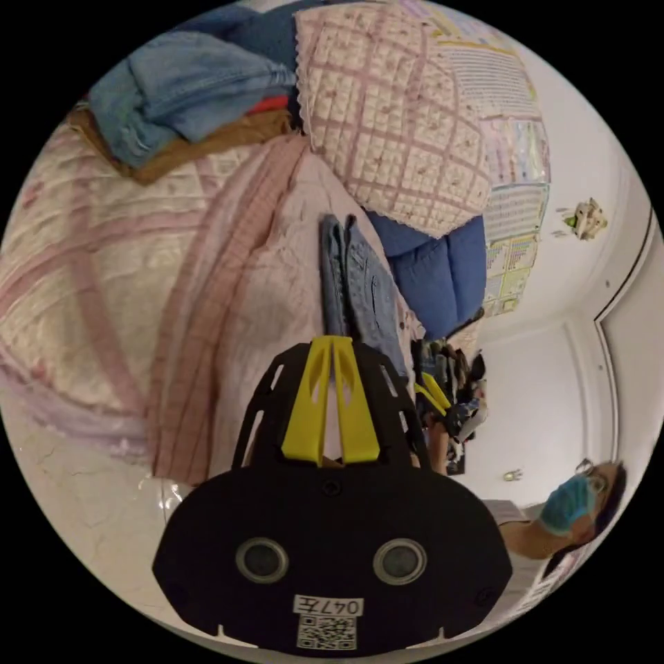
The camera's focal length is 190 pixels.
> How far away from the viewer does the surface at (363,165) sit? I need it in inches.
46.6 inches
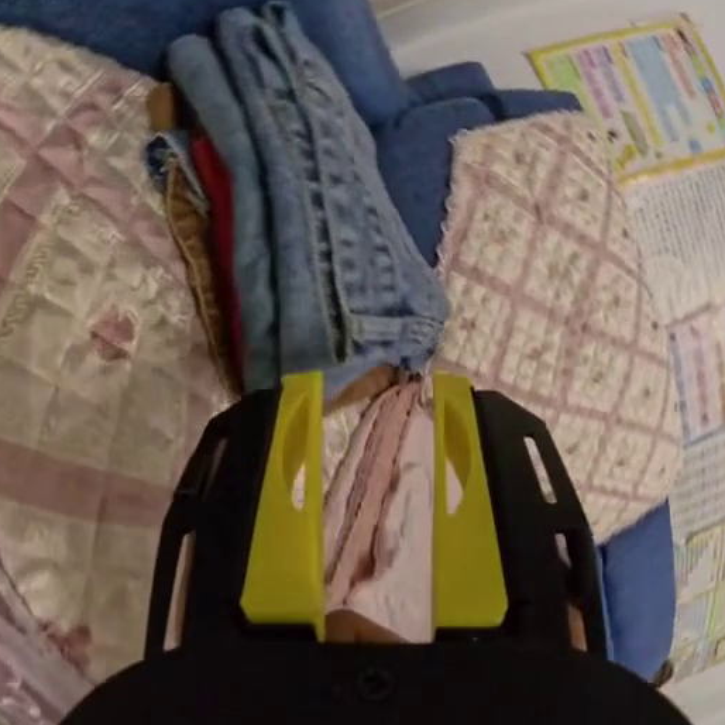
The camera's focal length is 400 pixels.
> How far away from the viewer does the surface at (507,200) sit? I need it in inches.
79.5 inches
